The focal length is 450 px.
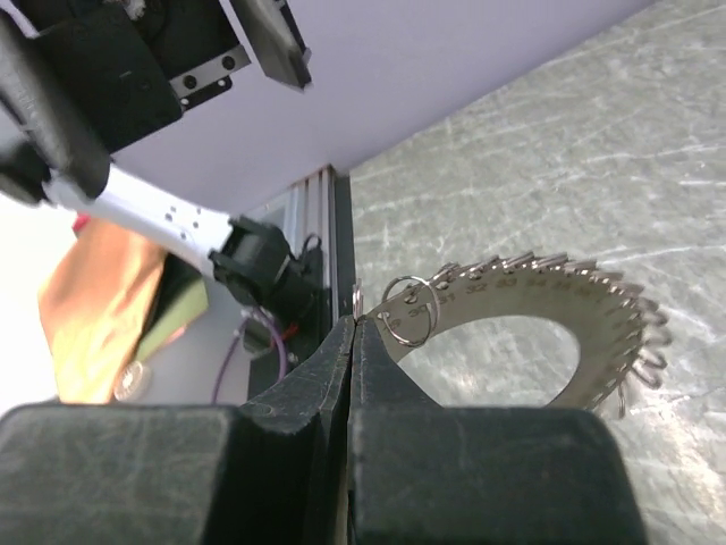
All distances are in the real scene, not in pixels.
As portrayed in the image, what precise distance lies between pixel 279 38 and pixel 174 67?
7.8 cm

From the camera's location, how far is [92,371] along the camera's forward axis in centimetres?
73.2

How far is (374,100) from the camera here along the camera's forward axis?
0.706 metres

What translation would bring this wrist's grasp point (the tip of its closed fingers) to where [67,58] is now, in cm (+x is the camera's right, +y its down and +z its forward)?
(-11.7, -10.4, 2.8)

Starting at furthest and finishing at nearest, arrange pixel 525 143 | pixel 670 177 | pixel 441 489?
pixel 525 143
pixel 670 177
pixel 441 489

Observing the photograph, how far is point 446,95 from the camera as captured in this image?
70.9cm

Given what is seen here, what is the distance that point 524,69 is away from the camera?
2.248 ft

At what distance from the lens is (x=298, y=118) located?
0.721 m

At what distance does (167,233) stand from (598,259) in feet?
1.454

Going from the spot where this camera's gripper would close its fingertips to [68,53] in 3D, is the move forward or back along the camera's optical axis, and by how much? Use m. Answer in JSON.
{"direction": "forward", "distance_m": 0.028}

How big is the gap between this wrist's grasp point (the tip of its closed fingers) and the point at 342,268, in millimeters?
471

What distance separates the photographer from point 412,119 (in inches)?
28.95

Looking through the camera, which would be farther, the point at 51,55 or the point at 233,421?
the point at 51,55

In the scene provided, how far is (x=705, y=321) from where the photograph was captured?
346 millimetres

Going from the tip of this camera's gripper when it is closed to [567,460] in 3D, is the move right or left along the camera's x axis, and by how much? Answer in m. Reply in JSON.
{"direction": "right", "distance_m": 0.019}

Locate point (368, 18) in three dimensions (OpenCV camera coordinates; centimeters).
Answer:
(-0.5, -35.0, 61.7)

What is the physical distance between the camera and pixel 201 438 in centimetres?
3.3

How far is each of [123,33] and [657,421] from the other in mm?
402

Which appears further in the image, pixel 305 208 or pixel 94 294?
pixel 94 294

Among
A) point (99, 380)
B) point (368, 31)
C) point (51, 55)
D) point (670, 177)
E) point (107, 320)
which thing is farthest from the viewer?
point (107, 320)

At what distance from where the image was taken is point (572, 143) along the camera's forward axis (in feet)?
1.727

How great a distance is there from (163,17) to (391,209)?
1.499 feet

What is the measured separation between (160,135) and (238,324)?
0.339m

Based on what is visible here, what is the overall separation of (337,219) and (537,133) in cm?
30.8

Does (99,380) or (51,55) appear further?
(99,380)

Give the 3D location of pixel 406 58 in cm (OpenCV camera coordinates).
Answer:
(5.2, -31.5, 66.1)

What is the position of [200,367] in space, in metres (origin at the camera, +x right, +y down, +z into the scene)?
(-0.250, 0.142, 0.650)
